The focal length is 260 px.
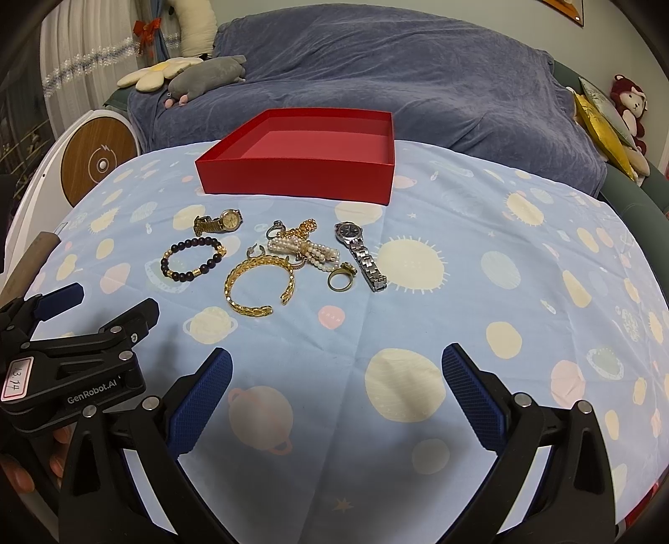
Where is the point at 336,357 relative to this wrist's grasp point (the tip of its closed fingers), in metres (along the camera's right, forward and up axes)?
(0.000, 0.036, -0.020)

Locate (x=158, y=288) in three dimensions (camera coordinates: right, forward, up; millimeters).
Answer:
(-166, 201, -16)

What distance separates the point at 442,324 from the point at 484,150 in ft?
2.767

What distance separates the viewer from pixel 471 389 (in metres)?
0.078

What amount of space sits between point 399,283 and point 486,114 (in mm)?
926

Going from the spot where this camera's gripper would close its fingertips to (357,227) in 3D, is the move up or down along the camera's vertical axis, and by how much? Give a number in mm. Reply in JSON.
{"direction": "up", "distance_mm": 79}

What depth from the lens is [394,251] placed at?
0.231 meters

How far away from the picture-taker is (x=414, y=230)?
0.821 ft

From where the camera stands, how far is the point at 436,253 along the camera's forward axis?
0.751ft

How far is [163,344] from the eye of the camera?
0.541ft

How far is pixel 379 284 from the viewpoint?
0.200 m

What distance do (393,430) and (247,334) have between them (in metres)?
0.119

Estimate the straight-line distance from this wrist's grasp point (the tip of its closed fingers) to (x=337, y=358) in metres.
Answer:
0.041

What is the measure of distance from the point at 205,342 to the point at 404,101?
2.971 feet

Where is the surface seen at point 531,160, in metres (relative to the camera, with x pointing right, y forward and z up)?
(0.731, 0.682, 0.415)

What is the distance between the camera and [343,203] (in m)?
0.281

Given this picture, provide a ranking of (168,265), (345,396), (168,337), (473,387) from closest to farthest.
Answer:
(473,387) → (345,396) → (168,337) → (168,265)

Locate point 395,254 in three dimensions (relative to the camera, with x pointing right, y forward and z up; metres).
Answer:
(0.055, 0.229, 0.016)

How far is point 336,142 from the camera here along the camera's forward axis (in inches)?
15.90

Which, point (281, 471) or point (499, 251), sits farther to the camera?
point (499, 251)

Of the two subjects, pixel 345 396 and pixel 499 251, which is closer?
pixel 345 396

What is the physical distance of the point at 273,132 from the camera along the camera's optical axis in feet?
1.465

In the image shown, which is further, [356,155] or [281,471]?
[356,155]

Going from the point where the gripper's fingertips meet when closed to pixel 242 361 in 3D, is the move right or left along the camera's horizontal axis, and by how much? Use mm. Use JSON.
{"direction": "left", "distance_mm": 65}

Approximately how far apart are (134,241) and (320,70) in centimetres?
117.7

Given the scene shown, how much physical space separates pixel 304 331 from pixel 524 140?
39.74 inches

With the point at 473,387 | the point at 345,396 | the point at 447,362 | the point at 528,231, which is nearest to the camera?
the point at 473,387
